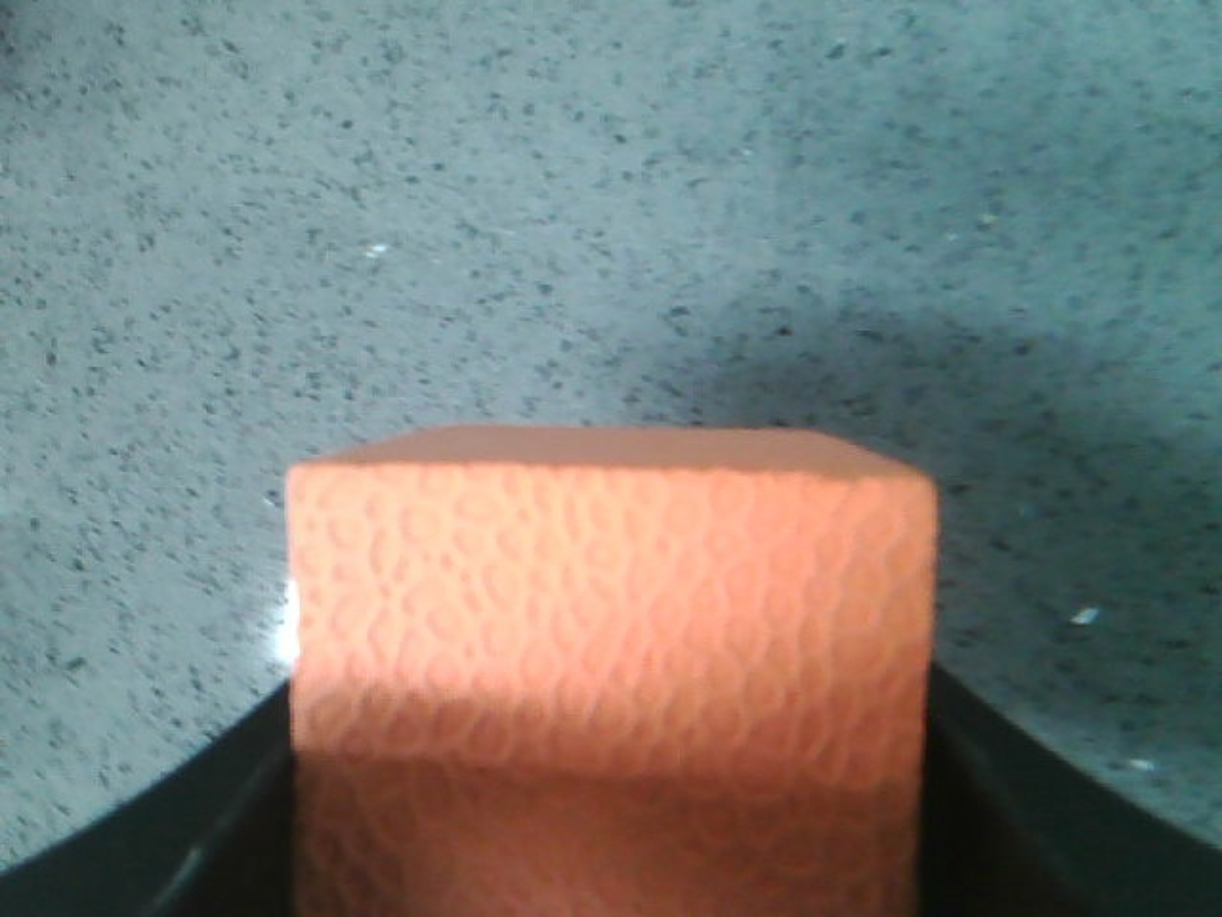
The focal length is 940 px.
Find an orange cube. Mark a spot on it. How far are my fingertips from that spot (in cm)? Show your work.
Where the fingertips would meet: at (629, 694), depth: about 11.7 cm
Orange cube: at (613, 669), depth: about 8.6 cm
Ahead = object depth - fingertip depth = 8.6 - 11.7 = -3.1 cm
Right of the fingertips: about -0.2 cm
Down from the fingertips: about -1.1 cm
Distance = sqrt(ahead^2 + right^2 + down^2) = sqrt((-3.1)^2 + (-0.2)^2 + (-1.1)^2) = 3.3 cm
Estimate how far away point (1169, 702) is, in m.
0.195
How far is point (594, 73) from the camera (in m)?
0.223
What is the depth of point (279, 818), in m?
0.079
